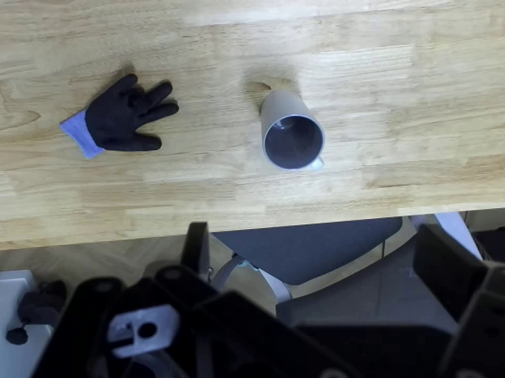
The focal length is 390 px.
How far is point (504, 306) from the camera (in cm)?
9.3
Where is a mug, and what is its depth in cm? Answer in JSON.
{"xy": [276, 107], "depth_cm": 54.8}
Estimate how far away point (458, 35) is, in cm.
57.7
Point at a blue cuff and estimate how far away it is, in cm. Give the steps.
Pixel: (83, 134)
Edges: (71, 116), (92, 157)
Size in pixels = sqrt((92 - 71)^2 + (157 - 116)^2) = 46 px
True size: about 7.4 cm
Depth = focal length * true size / size in pixels = 390 * 7.4 / 46 = 62.7 cm
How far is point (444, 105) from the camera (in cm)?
63.5
